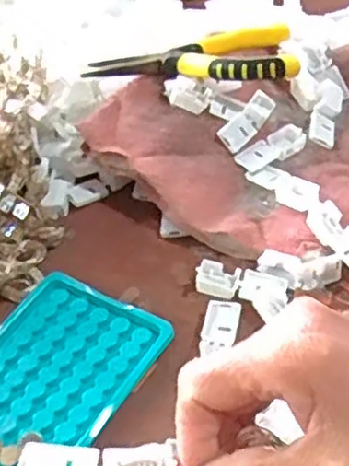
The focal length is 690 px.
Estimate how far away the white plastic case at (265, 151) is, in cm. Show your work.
Opposite edges: (242, 167), (303, 132)
True span ≈ 5.1 cm
Apparent span = sqrt((303 - 242)^2 + (167 - 132)^2) = 70 px
Depth = focal length * true span / apparent span = 690 * 5.1 / 70 = 50.3 cm
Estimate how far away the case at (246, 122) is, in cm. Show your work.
Opposite edges: (271, 98), (225, 145)
True span ≈ 4.8 cm
Apparent span = sqrt((271 - 225)^2 + (145 - 98)^2) = 66 px
Depth = focal length * true span / apparent span = 690 * 4.8 / 66 = 50.2 cm
